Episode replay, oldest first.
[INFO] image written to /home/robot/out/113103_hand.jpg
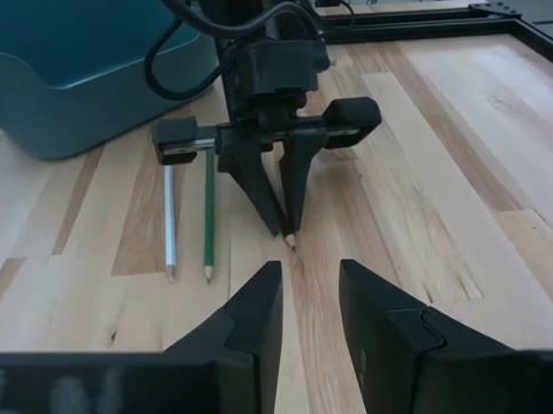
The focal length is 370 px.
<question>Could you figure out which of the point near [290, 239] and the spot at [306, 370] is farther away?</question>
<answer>the point near [290, 239]</answer>
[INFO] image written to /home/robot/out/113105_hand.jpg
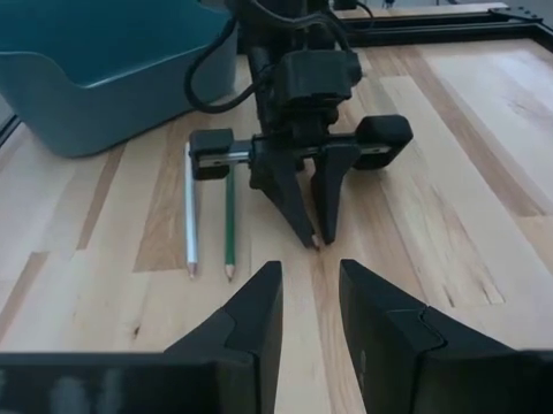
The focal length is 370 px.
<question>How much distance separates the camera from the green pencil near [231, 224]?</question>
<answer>31.3 centimetres</answer>
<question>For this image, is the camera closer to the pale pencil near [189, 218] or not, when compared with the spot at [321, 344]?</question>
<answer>no</answer>
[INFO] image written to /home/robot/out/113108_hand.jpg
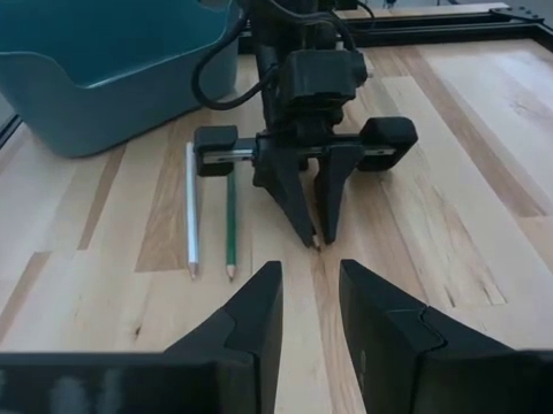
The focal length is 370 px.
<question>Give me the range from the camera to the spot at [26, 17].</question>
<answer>42.2 centimetres</answer>
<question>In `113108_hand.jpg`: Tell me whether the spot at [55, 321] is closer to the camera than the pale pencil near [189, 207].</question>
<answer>yes</answer>
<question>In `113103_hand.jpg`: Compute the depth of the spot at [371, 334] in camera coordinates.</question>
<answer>7.9 centimetres</answer>
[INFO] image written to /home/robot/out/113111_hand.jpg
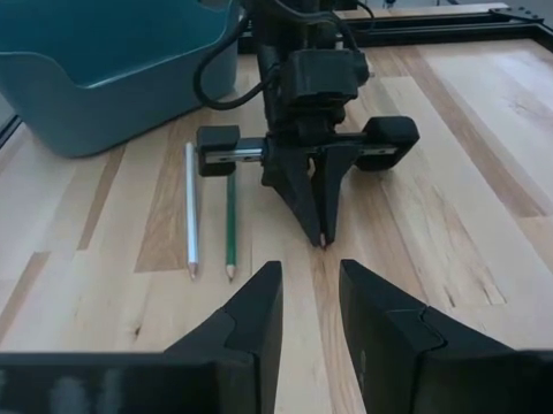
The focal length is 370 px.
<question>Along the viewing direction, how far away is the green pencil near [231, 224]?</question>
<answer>31.3 centimetres</answer>
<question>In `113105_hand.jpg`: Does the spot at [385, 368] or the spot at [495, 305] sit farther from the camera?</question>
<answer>the spot at [495, 305]</answer>
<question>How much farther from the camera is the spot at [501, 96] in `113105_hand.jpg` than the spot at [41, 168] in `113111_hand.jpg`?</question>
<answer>8.3 centimetres</answer>
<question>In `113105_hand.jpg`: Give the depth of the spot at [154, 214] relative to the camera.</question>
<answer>32.9 centimetres</answer>
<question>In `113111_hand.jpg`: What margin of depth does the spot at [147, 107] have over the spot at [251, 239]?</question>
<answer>9.3 centimetres</answer>
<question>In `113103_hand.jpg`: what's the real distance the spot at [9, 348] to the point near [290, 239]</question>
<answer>20.4 centimetres</answer>
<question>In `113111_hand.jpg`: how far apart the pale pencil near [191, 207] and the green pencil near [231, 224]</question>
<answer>4.3 centimetres</answer>
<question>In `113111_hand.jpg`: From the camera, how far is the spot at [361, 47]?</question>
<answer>58.6 centimetres</answer>
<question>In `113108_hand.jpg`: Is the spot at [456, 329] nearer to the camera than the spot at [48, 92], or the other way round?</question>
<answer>the spot at [456, 329]</answer>
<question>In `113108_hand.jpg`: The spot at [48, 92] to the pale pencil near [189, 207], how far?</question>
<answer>16.1 centimetres</answer>
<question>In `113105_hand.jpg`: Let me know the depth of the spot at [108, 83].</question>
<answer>35.0 centimetres</answer>
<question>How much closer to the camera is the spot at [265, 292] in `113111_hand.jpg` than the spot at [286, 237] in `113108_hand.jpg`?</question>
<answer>22.4 centimetres</answer>
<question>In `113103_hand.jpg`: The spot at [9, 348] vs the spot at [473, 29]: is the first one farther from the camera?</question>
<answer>no</answer>
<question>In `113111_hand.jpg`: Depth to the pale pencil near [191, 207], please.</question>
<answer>33.0 centimetres</answer>
